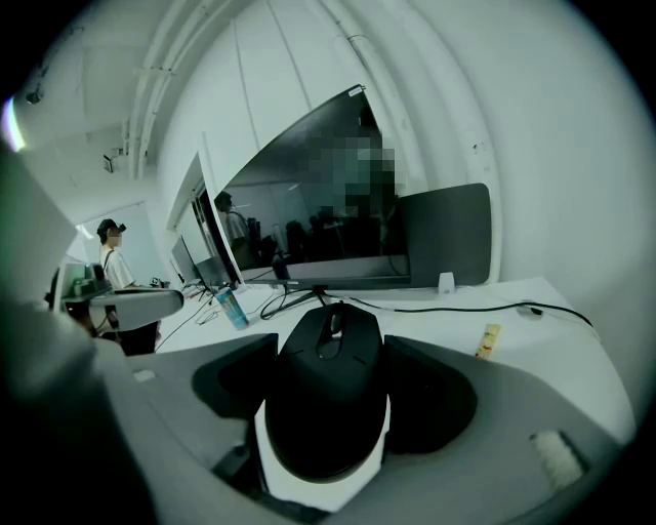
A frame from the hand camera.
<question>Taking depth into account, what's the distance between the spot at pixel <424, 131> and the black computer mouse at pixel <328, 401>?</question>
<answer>0.56 meters</answer>
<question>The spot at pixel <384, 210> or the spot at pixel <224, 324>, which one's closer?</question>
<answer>The spot at pixel <384, 210></answer>
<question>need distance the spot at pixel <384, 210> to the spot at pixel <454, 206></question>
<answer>0.17 meters</answer>
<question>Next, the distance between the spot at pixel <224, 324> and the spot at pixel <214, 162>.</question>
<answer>0.95 meters</answer>
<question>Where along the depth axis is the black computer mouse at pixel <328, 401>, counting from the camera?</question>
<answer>0.07 meters</answer>
